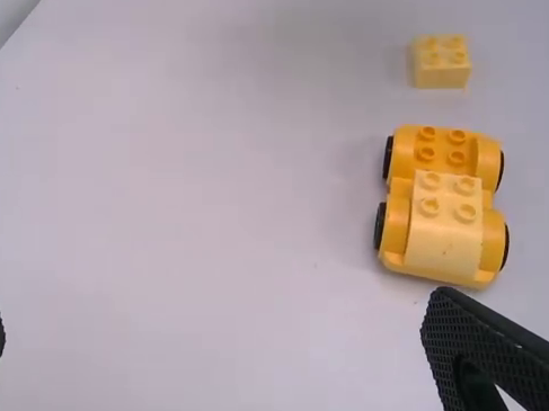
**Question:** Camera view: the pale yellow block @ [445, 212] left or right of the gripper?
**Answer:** Right.

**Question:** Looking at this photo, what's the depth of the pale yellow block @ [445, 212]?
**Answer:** 0.214 m.

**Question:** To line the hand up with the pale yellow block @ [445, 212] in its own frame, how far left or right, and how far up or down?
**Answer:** Right: 0.114 m / down: 0.047 m.

